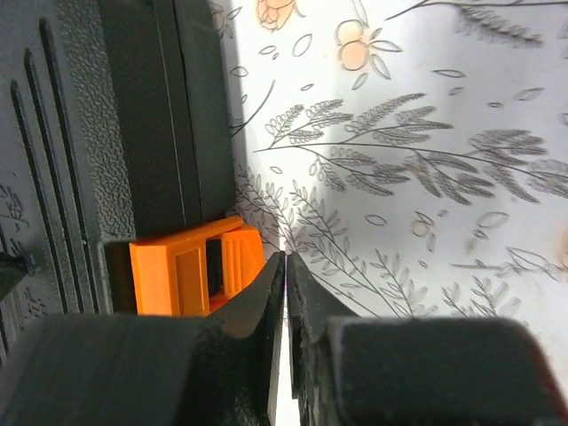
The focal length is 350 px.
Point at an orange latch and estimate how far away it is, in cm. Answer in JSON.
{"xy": [169, 264], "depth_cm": 11.5}
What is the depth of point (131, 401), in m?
0.029
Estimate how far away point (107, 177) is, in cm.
10.5
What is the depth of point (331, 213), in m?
0.144
